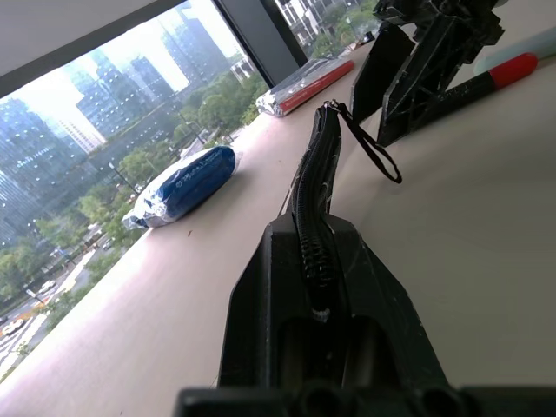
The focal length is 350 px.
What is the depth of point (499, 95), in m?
0.271
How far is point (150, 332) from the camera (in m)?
0.299
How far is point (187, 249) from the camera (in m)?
0.399
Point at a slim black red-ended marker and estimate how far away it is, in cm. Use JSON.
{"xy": [502, 76], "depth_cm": 27.2}
